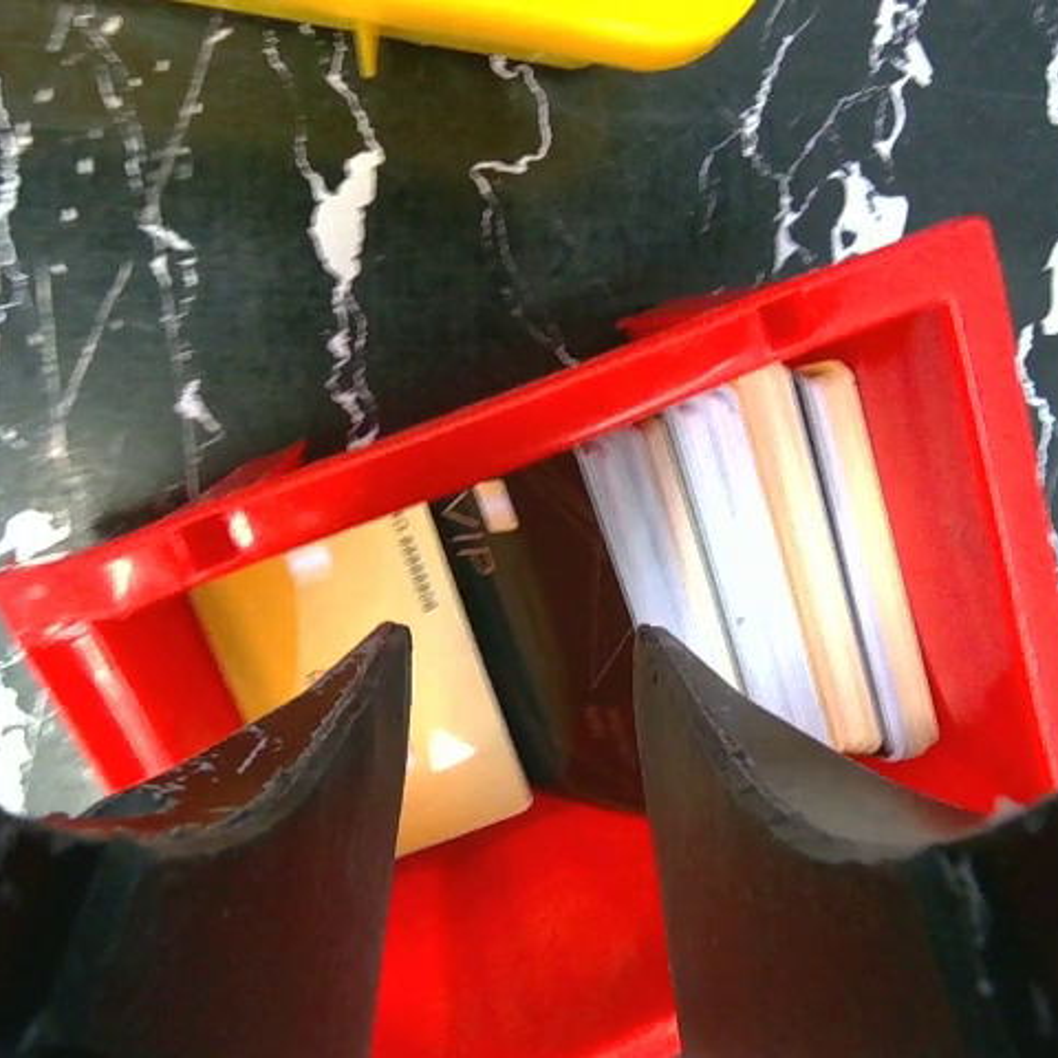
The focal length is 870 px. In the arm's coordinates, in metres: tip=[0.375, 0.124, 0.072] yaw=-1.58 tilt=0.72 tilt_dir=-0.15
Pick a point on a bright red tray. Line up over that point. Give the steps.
Bright red tray: pixel (549, 419)
Going straight down, the gripper lands at: (502, 593)
Error right in the picture ~ 0.002 m
Error up in the picture ~ 0.040 m
Picture right, in the arm's axes = (cos(yaw), sin(yaw)) = (cos(-1.58), sin(-1.58)) = (-0.009, -1.000)
Picture up, in the arm's axes = (-sin(yaw), cos(yaw)) = (1.000, -0.009)
Move = error right * picture right + error up * picture up = 0.002 * (-0.009, -1.000) + 0.040 * (1.000, -0.009) = (0.040, -0.002) m
New position = tip + move = (0.375, 0.124) + (0.040, -0.002) = (0.415, 0.122) m
Length of the move = sqrt(0.040**2 + (-0.002)**2) = 0.040 m
Lined up before the move (within 0.02 m)? 0.040 >= 0.02, so no
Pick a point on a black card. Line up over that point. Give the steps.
Black card: pixel (538, 627)
Going straight down, the gripper lands at: (502, 593)
Error right in the picture ~ 0.008 m
Error up in the picture ~ -0.007 m
Picture right, in the arm's axes = (cos(yaw), sin(yaw)) = (cos(-1.58), sin(-1.58)) = (-0.009, -1.000)
Picture up, in the arm's axes = (-sin(yaw), cos(yaw)) = (1.000, -0.009)
Move = error right * picture right + error up * picture up = 0.008 * (-0.009, -1.000) + (-0.007) * (1.000, -0.009) = (-0.007, -0.008) m
New position = tip + move = (0.375, 0.124) + (-0.007, -0.008) = (0.368, 0.116) m
Length of the move = sqrt((-0.007)**2 + (-0.008)**2) = 0.011 m
Lined up before the move (within 0.02 m)? 0.011 < 0.02, so yes
